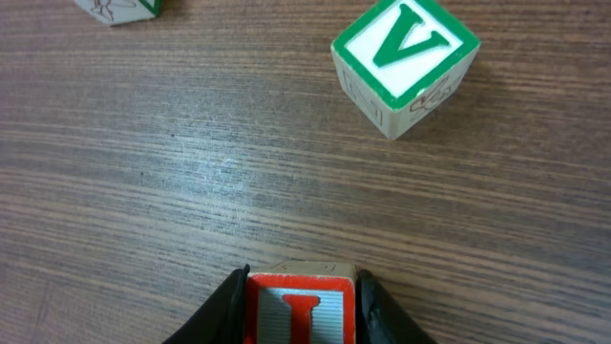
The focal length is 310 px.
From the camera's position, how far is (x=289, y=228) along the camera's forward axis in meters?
0.116

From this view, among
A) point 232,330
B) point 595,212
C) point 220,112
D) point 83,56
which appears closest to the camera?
point 232,330

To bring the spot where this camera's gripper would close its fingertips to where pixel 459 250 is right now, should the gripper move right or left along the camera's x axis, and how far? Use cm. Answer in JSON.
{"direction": "right", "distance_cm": 5.2}

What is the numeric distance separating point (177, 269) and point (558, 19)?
16.7 centimetres

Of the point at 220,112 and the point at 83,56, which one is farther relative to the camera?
the point at 83,56

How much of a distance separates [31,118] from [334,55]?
0.165 metres

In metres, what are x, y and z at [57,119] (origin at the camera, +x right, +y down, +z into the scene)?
(-0.124, -0.026, 0.155)

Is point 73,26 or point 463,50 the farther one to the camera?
point 73,26

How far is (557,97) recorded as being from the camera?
10.1cm

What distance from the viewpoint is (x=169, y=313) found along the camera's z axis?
122 mm

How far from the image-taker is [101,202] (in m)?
0.140

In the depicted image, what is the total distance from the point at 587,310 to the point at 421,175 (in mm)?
60

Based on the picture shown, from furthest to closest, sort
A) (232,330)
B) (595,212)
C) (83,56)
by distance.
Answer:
(83,56), (595,212), (232,330)

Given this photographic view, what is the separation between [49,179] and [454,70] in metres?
0.181

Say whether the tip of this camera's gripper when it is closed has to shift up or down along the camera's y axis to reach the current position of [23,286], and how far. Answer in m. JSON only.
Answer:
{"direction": "down", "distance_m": 0.019}

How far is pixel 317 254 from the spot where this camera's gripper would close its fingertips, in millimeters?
18

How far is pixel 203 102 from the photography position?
0.443 ft

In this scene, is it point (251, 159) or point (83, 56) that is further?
point (83, 56)

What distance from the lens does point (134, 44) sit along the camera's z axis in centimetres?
15.1

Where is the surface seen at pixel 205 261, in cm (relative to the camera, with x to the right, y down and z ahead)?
(-3.8, 3.6, 12.2)

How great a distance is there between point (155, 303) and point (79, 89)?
0.370 feet

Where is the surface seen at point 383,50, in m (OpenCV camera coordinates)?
(0.023, -0.034, 0.088)

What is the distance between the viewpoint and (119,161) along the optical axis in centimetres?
14.1

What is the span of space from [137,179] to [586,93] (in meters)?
0.172

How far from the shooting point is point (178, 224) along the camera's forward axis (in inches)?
5.04

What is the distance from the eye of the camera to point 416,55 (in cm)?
8.5

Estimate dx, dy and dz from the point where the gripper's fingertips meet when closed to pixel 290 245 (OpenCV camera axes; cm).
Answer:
(-0.4, -0.8, 2.0)
